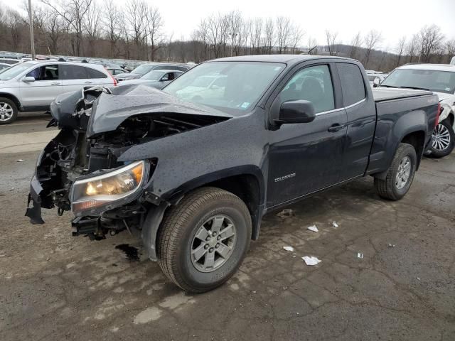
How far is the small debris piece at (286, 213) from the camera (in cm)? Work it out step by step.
Edge pixels: (276, 215), (293, 211)
Physical span ≈ 21.6 cm
Span in pixels = √((293 − 276)² + (215 − 211)²) = 17 px
Focal length ≈ 350 px
Distance from the camera = focal length × physical span / span in pixels = 350 × 21.6 / 17 = 444.7 cm
